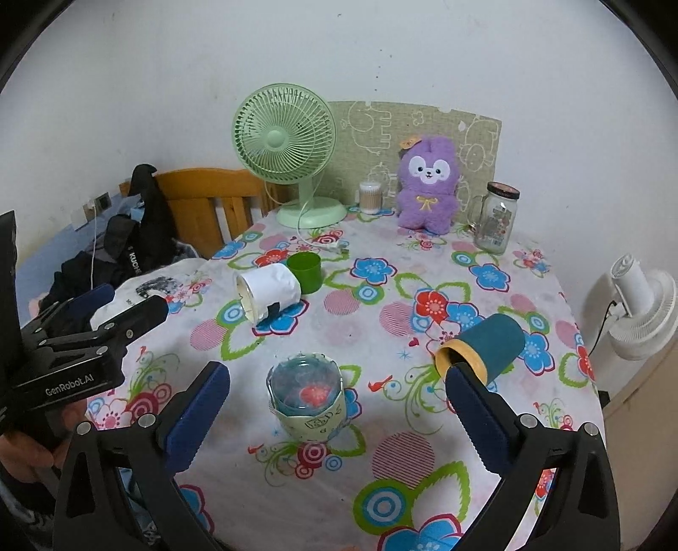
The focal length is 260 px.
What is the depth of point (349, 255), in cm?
47.9
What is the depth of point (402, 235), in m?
0.540
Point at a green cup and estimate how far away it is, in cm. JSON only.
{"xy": [306, 271], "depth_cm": 37.1}
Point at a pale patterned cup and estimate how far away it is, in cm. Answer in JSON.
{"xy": [306, 399], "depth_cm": 18.8}
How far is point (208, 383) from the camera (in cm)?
8.5
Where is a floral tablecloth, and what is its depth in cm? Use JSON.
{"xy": [381, 488], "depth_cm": 17.9}
